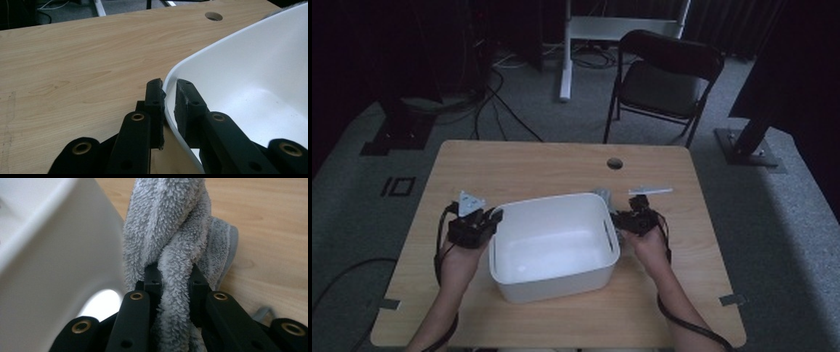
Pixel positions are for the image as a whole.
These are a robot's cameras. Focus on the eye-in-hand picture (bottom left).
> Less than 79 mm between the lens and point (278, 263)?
No
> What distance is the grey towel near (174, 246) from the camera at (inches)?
~3.5 in
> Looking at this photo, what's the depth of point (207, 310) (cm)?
~7.1 cm
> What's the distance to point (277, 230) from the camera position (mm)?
~172 mm
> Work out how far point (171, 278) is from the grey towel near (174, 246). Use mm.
~19 mm
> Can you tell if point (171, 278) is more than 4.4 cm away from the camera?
Yes
